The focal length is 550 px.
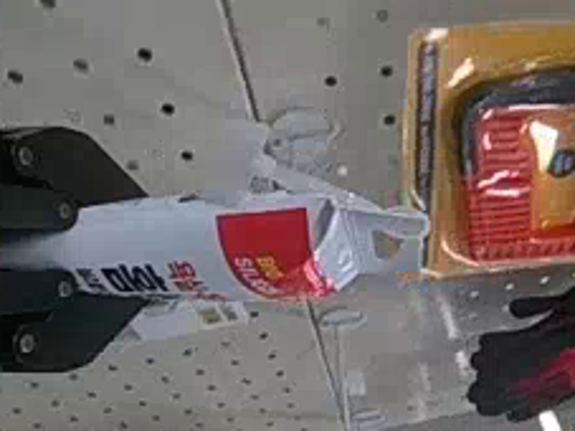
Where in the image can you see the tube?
(221, 252)

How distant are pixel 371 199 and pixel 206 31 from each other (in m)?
0.14

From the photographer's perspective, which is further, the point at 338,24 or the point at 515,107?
the point at 338,24

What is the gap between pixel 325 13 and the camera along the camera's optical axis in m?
0.26

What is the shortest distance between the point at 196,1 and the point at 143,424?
38.0 centimetres

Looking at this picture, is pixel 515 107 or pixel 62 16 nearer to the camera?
pixel 515 107

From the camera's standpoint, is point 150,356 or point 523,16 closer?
point 523,16

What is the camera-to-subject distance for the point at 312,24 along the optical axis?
0.26 metres

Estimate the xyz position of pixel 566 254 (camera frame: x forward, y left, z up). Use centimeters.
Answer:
(24.7, -13.4, -1.8)

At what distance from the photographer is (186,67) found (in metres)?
0.28

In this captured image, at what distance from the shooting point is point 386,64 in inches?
11.01

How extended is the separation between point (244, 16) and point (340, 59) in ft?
0.16

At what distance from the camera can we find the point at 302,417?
1.730 ft

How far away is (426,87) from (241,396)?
1.182 ft

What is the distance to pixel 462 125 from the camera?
0.690 ft

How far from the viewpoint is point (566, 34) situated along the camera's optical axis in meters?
0.20

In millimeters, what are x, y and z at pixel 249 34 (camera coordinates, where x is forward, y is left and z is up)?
(267, 16, 83)

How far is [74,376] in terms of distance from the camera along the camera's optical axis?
43.6 cm
